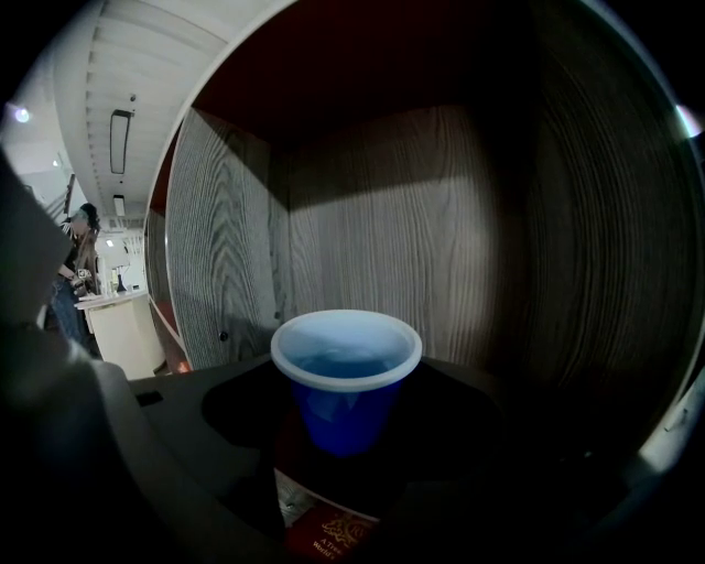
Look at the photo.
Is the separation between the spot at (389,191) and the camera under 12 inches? Yep
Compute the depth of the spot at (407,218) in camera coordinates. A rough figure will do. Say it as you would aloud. Six inches
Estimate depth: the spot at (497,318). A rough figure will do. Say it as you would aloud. Five inches
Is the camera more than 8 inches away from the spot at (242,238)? Nope
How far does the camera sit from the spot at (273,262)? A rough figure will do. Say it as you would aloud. Seven inches
